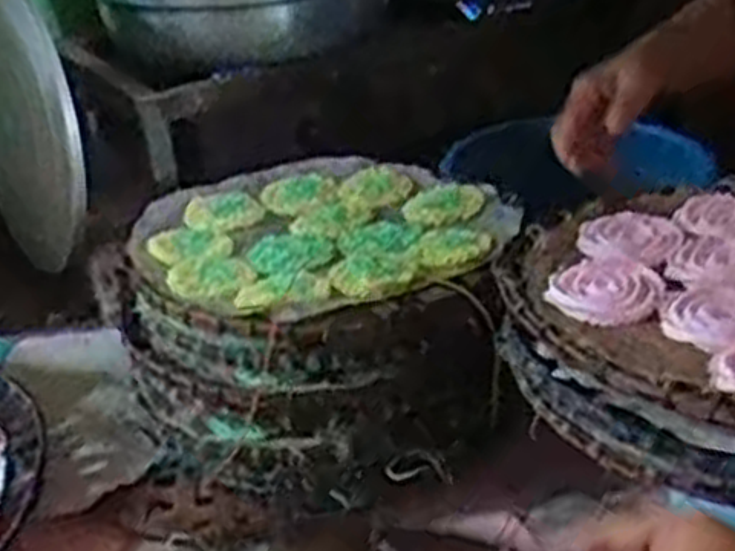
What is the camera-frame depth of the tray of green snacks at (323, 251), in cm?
112.6
